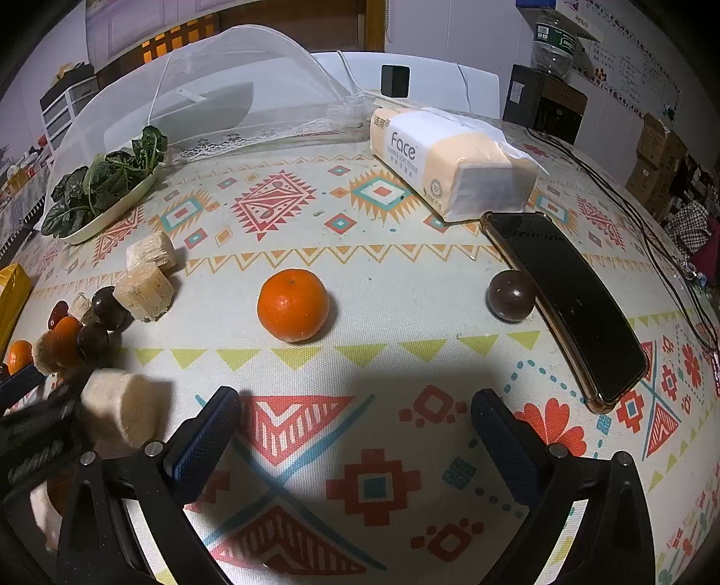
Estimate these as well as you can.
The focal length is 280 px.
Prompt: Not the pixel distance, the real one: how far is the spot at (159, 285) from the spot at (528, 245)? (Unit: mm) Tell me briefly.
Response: The spot at (159, 285) and the spot at (528, 245) sit about 239 mm from each other.

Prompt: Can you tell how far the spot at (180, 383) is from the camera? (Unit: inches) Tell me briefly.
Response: The range from the camera to the spot at (180, 383) is 4.6 in.

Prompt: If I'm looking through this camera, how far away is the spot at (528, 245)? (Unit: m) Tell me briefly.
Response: Measured from the camera, the spot at (528, 245) is 0.161 m away.

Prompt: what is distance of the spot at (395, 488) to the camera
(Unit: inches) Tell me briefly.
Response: From where the picture was taken, the spot at (395, 488) is about 3.6 in away.

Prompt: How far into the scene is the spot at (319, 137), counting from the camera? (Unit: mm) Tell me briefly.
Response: The camera sees the spot at (319, 137) at a depth of 277 mm.

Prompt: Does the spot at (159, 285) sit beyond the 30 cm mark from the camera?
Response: no

